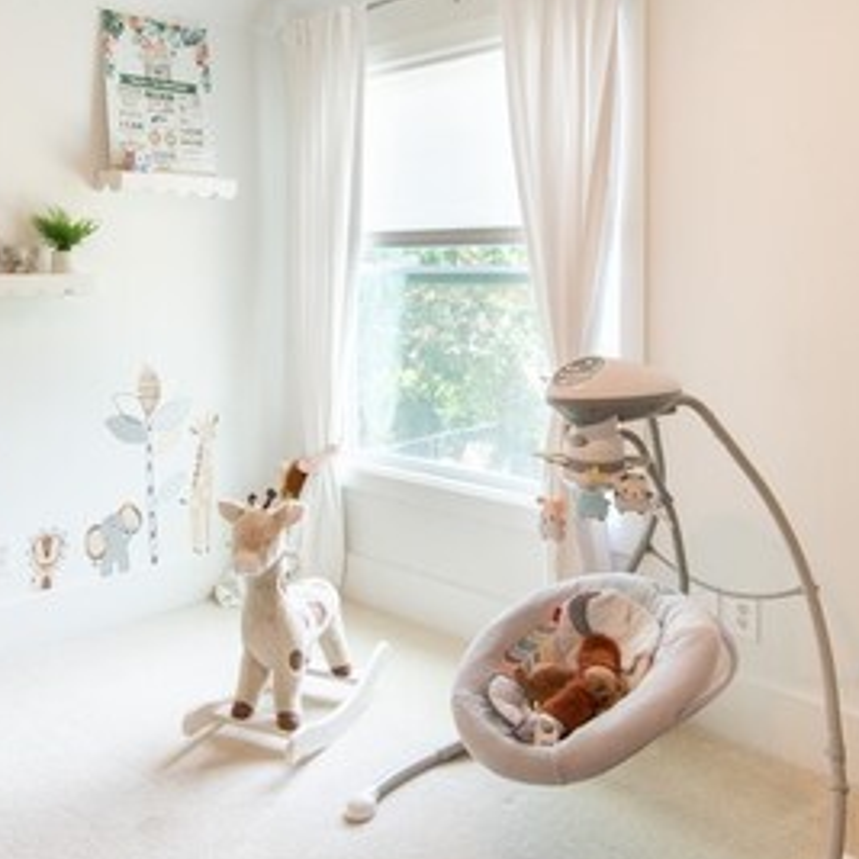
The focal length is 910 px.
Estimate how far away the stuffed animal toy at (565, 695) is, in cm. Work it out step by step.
Edges: (527, 711), (622, 662)
True span ≈ 23.9 cm
Span in pixels = √((622 - 527)² + (711 - 662)²) = 107 px
Depth = focal length · true span / span in pixels = 910 · 23.9 / 107 = 203.3 cm
